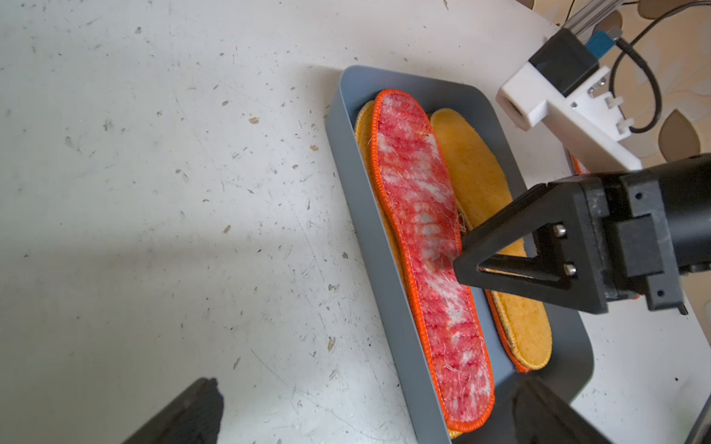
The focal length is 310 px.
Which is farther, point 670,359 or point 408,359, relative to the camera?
point 670,359

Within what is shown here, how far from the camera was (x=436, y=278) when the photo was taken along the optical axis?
19.4 cm

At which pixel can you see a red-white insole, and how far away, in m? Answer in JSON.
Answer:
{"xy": [426, 231], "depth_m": 0.203}

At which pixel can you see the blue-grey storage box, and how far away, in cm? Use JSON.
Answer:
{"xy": [360, 195], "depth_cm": 21.0}

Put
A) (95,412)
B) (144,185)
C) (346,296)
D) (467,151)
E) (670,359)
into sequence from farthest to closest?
(670,359) > (467,151) > (346,296) > (144,185) > (95,412)

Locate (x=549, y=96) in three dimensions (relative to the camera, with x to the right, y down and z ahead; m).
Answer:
(0.118, -0.072, 0.181)

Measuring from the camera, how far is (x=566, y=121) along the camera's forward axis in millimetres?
177

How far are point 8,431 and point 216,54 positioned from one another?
0.693 ft

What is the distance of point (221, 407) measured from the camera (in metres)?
0.100

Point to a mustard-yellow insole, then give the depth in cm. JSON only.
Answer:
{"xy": [472, 170], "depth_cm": 27.8}

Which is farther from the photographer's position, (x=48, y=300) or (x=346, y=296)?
(x=346, y=296)

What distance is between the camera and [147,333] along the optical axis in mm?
152

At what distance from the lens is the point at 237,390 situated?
0.531 ft

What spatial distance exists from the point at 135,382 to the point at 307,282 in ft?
0.305

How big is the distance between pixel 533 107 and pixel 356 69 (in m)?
0.122

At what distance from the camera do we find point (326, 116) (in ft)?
0.817

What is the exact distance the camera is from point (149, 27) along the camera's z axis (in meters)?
0.202

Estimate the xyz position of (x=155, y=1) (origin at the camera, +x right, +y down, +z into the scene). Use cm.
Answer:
(-13.3, -13.8, 20.9)

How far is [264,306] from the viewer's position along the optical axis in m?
0.181

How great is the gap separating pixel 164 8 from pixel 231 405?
236 millimetres
